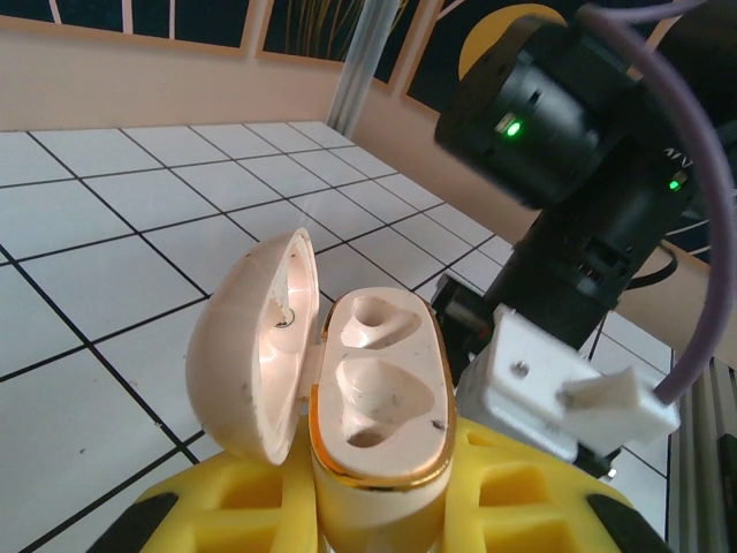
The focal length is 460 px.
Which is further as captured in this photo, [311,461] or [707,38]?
[707,38]

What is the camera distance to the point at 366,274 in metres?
0.504

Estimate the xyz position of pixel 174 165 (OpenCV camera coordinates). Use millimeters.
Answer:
(-227, -135, 537)

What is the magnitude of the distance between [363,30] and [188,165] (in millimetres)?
446

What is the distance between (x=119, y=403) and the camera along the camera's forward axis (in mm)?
282

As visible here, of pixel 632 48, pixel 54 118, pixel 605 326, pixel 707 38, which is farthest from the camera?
pixel 605 326

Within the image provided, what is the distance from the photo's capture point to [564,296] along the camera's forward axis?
219mm

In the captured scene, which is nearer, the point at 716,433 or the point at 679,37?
the point at 679,37

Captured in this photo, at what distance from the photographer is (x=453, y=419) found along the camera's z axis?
6.9 centimetres

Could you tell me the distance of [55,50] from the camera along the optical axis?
45.7 cm

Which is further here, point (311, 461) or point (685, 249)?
point (685, 249)

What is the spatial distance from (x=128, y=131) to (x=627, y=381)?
599 millimetres

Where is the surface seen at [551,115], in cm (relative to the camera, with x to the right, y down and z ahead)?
(7.6, -6.7, 18.7)

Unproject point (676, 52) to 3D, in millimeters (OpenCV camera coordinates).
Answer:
(143, -105, 208)

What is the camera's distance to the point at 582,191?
0.220 metres

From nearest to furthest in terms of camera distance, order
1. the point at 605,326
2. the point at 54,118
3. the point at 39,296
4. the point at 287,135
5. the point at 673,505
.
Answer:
the point at 39,296 → the point at 673,505 → the point at 54,118 → the point at 605,326 → the point at 287,135

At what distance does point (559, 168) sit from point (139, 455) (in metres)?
0.271

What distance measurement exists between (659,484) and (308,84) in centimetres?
74.1

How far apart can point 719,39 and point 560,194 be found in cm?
8.7

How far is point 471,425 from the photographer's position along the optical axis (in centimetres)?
8.1

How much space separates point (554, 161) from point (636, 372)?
3.63 inches

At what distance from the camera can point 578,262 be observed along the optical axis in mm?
217

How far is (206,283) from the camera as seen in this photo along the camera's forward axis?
398 millimetres
